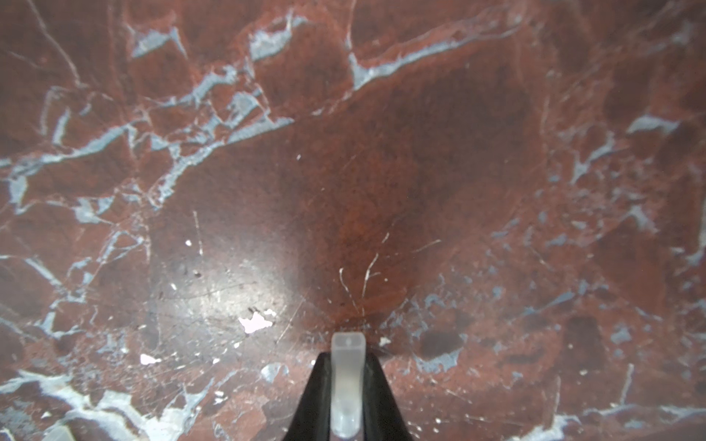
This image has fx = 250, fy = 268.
Q: How far back from the lens is the point at [504, 314] (inches)? No need to be exact.
A: About 4in.
Q: Say the depth of the point at [99, 394]. In inches, please. No need to be exact.
A: About 4in.
Q: What distance separates the point at [587, 222] from the camera (inches)? No need to be exact.
A: About 3in.
Q: How far away from the viewer does the point at [125, 394] sit (inches)? No need to be exact.
A: About 4in.
Q: Find the depth of the point at [104, 311]. In inches, please. No need to be exact.
A: About 4in.
Q: What distance is the point at [522, 368] from the camera at (inches)? No need to be exact.
A: About 4in.
Q: Camera-to-point at [371, 376] range (inches)? No need to be exact.
A: About 3in.
